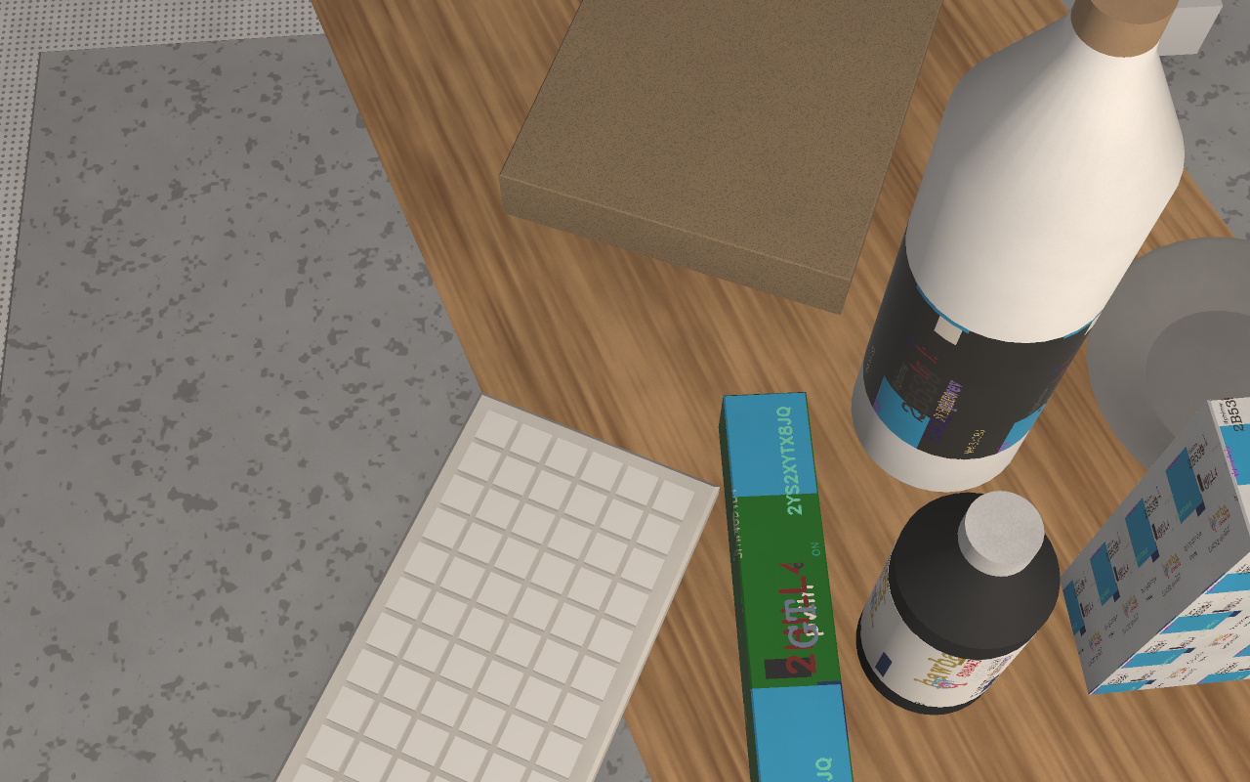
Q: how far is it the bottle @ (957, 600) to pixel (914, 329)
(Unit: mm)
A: 118
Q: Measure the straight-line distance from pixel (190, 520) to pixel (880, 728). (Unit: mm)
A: 347
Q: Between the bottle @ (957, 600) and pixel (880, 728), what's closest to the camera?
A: bottle @ (957, 600)
